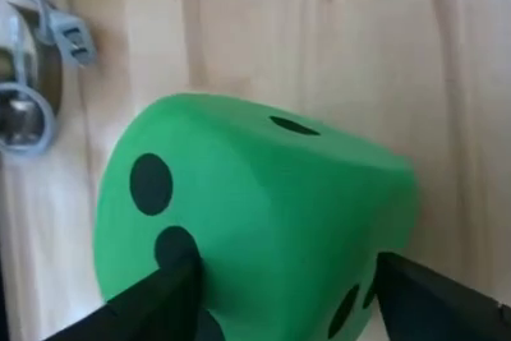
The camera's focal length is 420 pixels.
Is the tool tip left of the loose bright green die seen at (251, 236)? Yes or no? No
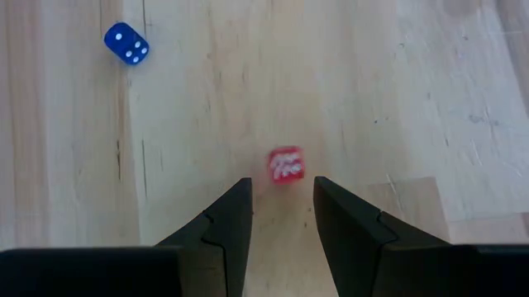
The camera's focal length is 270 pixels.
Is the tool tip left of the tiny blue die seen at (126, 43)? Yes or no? No
